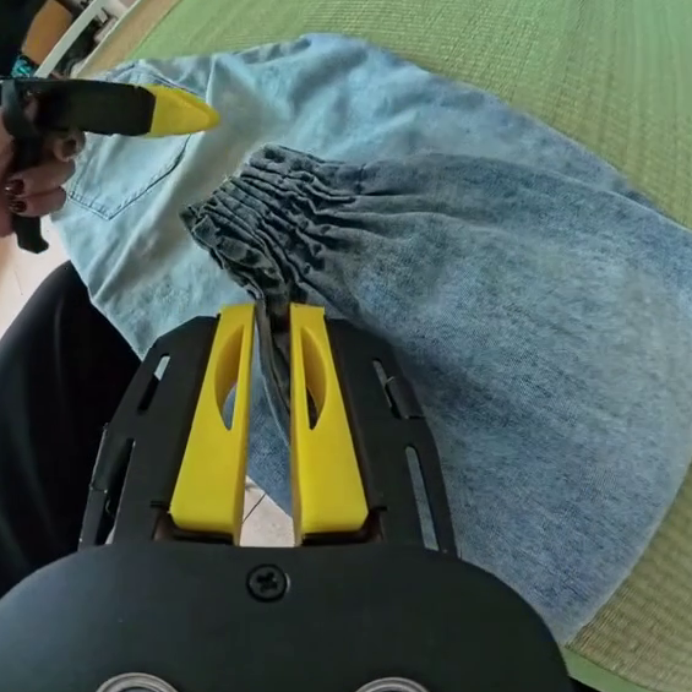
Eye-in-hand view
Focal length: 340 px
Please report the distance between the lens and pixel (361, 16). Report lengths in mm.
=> About 258mm.
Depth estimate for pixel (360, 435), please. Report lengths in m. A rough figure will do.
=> It's 0.08m away.
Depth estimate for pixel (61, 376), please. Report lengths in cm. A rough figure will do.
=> Roughly 24cm.
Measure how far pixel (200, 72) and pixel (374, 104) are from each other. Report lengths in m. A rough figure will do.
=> Looks like 0.23m.
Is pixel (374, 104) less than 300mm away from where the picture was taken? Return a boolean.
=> True
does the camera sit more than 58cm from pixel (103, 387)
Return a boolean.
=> False
